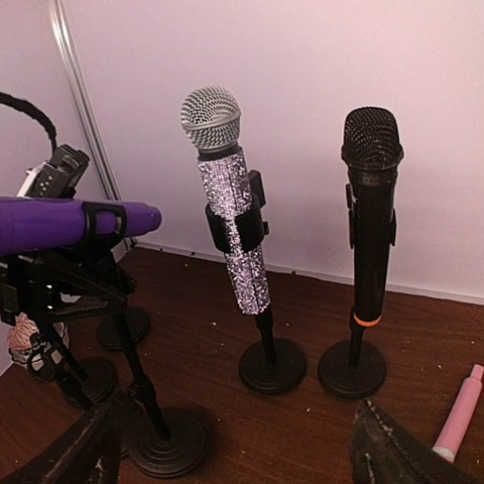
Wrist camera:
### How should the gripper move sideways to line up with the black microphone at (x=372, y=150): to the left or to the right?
right

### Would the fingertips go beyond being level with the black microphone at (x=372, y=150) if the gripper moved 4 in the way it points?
Nope.

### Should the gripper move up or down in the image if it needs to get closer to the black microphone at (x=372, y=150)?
up

